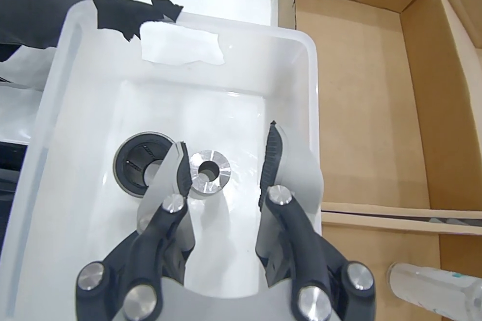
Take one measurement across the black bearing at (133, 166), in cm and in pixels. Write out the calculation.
Actual size ≈ 4.8 cm
Opposite edges: (121, 188), (153, 132)
Apparent size = sqrt((153 - 121)^2 + (188 - 132)^2) = 64 px
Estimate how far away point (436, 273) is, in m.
0.20
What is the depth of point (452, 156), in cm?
26.0
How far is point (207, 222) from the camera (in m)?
0.24
